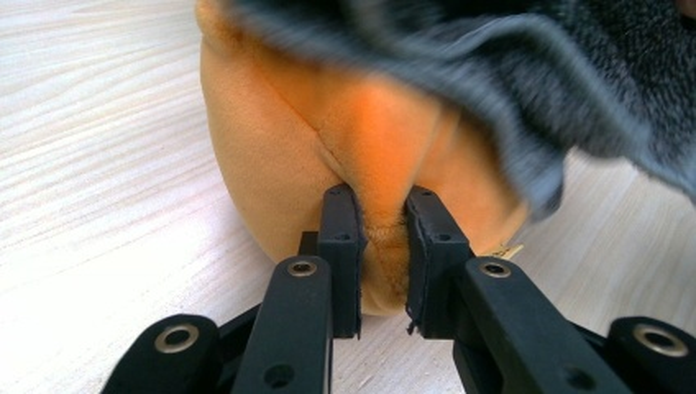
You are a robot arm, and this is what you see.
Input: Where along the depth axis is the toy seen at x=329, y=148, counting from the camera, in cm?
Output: 9.6
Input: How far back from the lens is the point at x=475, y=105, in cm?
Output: 9.2
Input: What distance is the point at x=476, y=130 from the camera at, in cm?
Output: 9.9
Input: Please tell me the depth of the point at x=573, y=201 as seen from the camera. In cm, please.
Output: 22.8
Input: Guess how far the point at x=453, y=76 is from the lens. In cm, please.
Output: 9.0
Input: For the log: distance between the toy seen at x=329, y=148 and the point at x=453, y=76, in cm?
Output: 3.7
